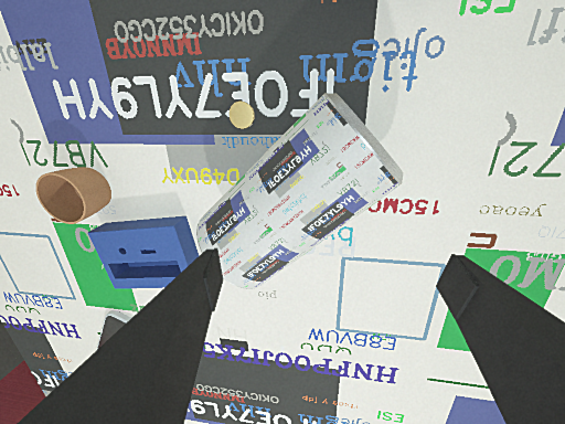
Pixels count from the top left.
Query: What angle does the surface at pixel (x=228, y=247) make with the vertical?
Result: Roughly 75 degrees.
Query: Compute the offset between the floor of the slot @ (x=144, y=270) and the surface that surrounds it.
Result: Roughly 0.02m.
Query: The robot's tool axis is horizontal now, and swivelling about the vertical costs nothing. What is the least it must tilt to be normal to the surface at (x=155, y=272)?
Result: Roughly 1 degree.
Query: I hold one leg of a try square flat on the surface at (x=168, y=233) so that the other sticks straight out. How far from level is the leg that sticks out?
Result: Roughly 90 degrees.
